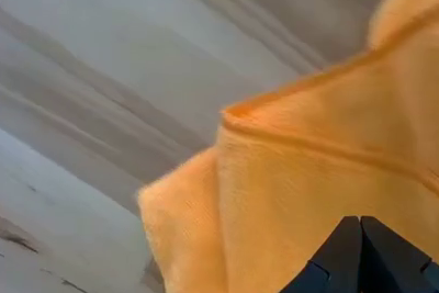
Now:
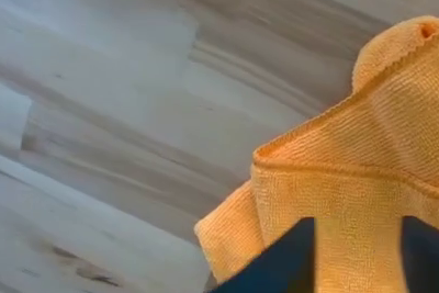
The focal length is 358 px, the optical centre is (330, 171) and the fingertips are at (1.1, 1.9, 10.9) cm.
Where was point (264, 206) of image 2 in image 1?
[228, 182]
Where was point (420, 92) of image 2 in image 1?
out of view
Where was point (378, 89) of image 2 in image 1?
[406, 44]
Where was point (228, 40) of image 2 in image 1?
out of view
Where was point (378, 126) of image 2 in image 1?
[396, 97]
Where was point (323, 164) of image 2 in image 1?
[312, 138]
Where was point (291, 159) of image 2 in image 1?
[272, 126]
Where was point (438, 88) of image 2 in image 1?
out of view
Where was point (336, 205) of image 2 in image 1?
[321, 195]
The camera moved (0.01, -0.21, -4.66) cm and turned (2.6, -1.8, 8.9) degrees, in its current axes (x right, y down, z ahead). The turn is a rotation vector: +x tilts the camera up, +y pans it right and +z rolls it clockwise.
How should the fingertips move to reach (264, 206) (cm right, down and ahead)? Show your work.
Same point in image 1: (228, 182)
Lens distortion: small
Without the rotation = (228, 182) rotated by (-2.6, 1.8, -8.9) degrees = (244, 213)
Disparity in x = 244 - 264 = -20 px
Pixels from centre = 244 - 330 = -86 px
Depth = (focal length * move right - pixels from centre * move ahead) / disparity = (358 * 0.01 - (-86) * (-4.66)) / (-20) = (3.58 - 400.76) / (-20) = -397.18 / (-20) = 19.9 cm
Right of the camera = (x - centre x) * depth / focal length = (264 - 330) * 19.9 / 358 = -3.7 cm
Down from the camera = (y - centre y) * depth / focal length = (206 - 171) * 19.9 / 358 = 1.9 cm
From the fingertips = (right, down, depth) - fingertips = (-3.7, 1.9, 19.9) - (1.1, 1.9, 10.9) = (-4.8, 0.0, 9.0) cm
Between the fingers? no
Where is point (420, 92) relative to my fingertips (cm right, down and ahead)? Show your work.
Same point in image 1: out of view, so can't triangulate
Depth: about 15.8 cm
Right of the camera = (x - centre x) * depth / focal length = (420 - 330) * 15.8 / 358 = 4.0 cm
Down from the camera = (y - centre y) * depth / focal length = (92 - 171) * 15.8 / 358 = -3.5 cm
From the fingertips = (right, down, depth) - fingertips = (4.0, -3.5, 15.8) - (1.1, 1.9, 10.9) = (2.9, -5.4, 4.9) cm
Between the fingers? no
